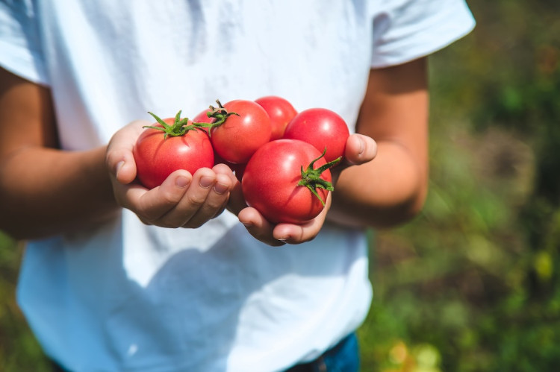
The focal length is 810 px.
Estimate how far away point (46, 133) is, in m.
0.679
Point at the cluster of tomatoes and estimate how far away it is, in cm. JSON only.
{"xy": [253, 153], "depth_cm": 61.2}
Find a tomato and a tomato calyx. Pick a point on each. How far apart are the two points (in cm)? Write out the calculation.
Tomato: pixel (287, 181), depth ≈ 57.5 cm
Tomato calyx: pixel (316, 177), depth ≈ 56.6 cm
Difference in the image plane ≈ 2.1 cm
Depth difference = 57.5 − 56.6 = 0.9 cm
Distance = √(difference in the image plane² + depth difference²) = √(2.1² + 0.9²) = 2.3 cm
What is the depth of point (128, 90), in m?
0.646
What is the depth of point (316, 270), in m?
0.694
